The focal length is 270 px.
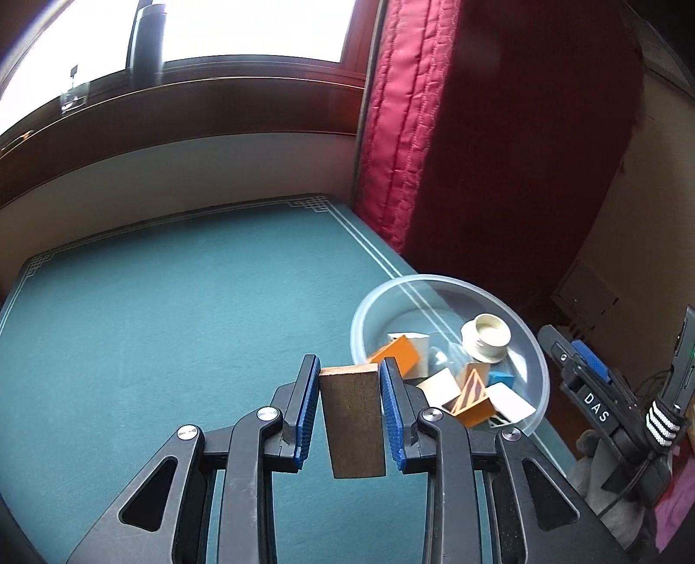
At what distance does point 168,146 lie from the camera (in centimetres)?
34.6

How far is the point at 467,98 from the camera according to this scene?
0.260 metres

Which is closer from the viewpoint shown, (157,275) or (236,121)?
(157,275)

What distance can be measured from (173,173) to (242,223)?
181 mm

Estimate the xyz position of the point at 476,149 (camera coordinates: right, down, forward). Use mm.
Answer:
(191, -214, 320)

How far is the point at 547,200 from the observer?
512 millimetres

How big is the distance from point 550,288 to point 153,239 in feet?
5.910

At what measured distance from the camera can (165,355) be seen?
0.220 metres

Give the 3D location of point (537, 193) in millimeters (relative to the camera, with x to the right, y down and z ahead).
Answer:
(430, -228, 462)

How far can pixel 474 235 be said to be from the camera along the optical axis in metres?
0.443

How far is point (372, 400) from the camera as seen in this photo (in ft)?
0.358

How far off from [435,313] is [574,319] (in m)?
1.836

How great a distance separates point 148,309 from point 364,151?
427mm

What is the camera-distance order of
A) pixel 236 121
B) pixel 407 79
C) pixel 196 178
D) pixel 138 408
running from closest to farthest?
1. pixel 138 408
2. pixel 407 79
3. pixel 236 121
4. pixel 196 178

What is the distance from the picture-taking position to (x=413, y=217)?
0.381 m

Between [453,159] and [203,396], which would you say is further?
[453,159]

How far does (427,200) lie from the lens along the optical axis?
1.185 ft
